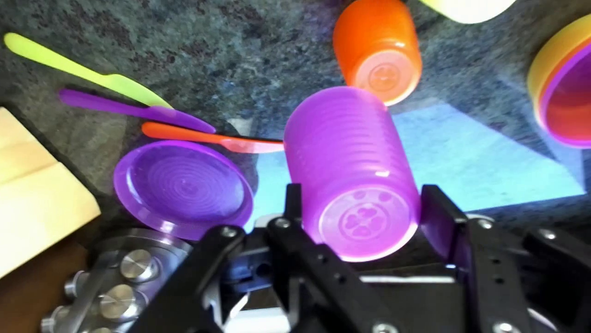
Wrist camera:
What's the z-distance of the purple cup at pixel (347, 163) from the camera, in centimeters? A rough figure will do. 15 centimeters
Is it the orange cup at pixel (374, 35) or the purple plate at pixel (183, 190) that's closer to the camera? the orange cup
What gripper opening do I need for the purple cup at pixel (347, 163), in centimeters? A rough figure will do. 5 centimeters
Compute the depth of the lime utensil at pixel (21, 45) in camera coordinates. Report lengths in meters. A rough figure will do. 0.34 meters
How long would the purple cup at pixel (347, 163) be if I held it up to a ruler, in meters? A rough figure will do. 0.09 meters
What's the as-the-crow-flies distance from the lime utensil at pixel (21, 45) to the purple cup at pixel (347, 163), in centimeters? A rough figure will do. 38 centimeters
